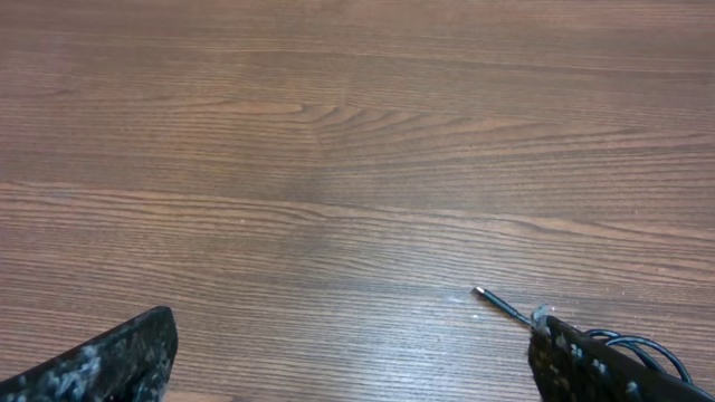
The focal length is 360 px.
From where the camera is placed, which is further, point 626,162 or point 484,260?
point 626,162

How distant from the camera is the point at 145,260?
0.998ft

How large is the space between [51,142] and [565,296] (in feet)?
1.661

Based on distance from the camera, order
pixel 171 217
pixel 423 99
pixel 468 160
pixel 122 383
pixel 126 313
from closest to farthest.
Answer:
pixel 122 383
pixel 126 313
pixel 171 217
pixel 468 160
pixel 423 99

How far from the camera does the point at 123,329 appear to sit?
0.076 m

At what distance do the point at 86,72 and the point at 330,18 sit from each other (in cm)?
29.8

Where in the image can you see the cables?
(498, 304)

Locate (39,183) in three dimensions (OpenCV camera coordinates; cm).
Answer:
(-30.1, -1.7, 33.9)

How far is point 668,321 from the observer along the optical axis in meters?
0.292

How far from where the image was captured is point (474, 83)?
1.385ft

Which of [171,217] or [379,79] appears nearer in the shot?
[171,217]

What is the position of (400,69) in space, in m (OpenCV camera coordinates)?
(0.049, -0.156, 0.430)

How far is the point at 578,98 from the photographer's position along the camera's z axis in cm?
41.5

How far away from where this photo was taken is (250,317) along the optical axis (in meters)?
0.284

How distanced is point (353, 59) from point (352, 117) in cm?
9.3

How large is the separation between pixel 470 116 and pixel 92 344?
38.9 cm

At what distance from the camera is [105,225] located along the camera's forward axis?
32.0 centimetres

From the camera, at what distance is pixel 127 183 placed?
341 mm
